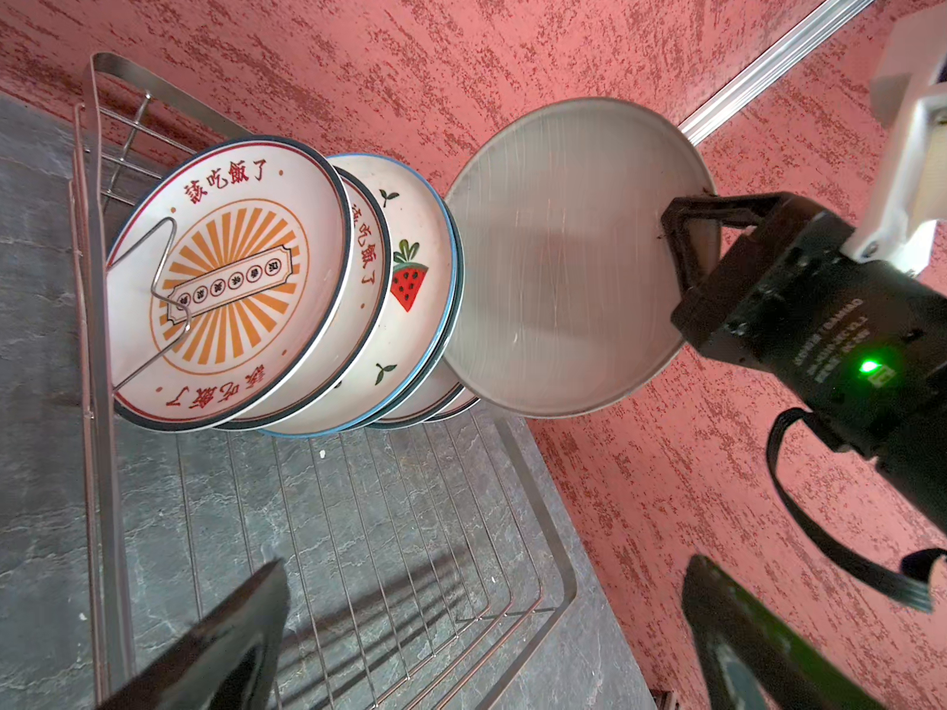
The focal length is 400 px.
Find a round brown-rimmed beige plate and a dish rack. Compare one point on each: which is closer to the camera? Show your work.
Round brown-rimmed beige plate: at (559, 198), depth: about 28.6 cm
Dish rack: at (425, 612), depth: about 35.0 cm
Depths: 28.6 < 35.0
Answer: round brown-rimmed beige plate
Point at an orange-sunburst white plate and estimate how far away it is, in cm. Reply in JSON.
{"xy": [255, 200], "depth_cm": 26.2}
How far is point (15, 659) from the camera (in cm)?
17.1
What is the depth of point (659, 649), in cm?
65.4
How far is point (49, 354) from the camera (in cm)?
23.6
